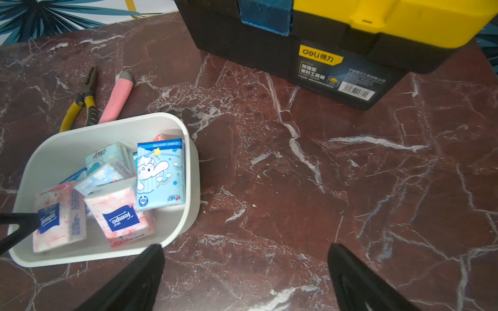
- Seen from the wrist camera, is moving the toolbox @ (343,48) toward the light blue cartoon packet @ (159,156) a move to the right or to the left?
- left
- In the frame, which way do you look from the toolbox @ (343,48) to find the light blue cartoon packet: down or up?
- down
